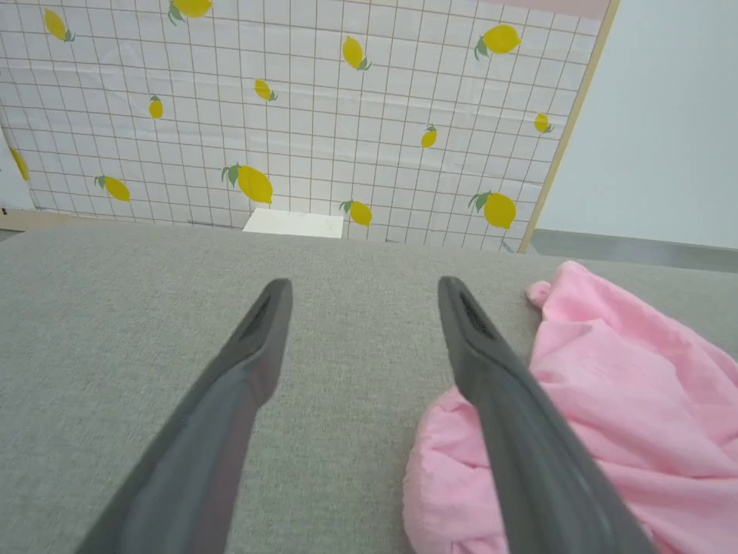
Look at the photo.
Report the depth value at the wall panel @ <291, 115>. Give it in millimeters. 780
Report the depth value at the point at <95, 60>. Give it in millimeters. 702
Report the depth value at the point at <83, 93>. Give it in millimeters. 738
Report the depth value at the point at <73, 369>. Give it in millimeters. 230
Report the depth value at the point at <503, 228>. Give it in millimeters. 944
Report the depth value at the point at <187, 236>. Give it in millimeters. 385
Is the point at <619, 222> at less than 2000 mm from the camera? yes
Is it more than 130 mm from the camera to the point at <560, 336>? yes
